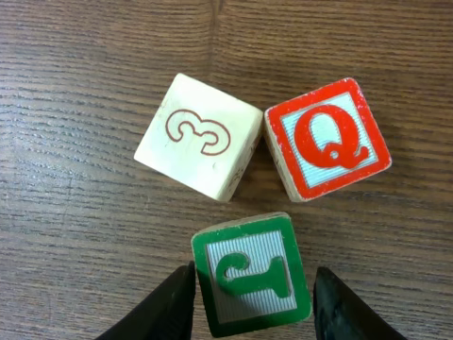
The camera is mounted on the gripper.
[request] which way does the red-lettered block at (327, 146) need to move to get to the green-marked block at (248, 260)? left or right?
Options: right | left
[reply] left
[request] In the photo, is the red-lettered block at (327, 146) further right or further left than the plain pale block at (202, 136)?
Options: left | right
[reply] right
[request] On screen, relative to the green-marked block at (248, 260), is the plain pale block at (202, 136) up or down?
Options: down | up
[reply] up
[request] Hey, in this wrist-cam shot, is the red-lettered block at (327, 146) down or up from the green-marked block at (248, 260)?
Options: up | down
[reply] up
